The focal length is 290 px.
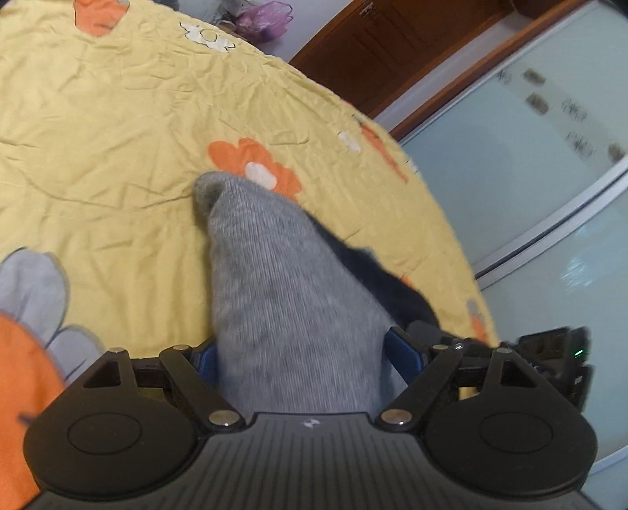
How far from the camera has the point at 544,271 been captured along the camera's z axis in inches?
27.26

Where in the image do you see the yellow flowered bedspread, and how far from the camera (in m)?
(117,137), 0.156 m

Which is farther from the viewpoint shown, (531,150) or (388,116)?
(388,116)

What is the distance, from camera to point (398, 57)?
6.187ft

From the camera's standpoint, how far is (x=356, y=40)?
5.696 feet

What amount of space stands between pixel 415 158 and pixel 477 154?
321 mm

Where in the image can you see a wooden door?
(393, 51)

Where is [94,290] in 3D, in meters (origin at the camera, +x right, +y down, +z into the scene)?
(-0.101, 0.014, 0.108)

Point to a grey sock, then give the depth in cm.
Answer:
(275, 275), 12.3 cm

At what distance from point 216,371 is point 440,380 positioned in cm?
8.1

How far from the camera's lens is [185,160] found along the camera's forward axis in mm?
192

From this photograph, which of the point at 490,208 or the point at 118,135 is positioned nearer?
the point at 118,135

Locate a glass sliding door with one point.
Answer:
(529,176)

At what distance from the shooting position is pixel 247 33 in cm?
137.1

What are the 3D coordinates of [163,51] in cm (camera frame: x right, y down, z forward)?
(-17.1, -24.3, 24.4)

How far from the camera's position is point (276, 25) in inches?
55.29

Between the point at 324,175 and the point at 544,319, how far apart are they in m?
0.816

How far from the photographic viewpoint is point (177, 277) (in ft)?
0.472

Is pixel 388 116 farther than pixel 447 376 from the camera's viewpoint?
Yes

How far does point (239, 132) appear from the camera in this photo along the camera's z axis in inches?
10.30

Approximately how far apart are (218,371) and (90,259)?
0.275 feet
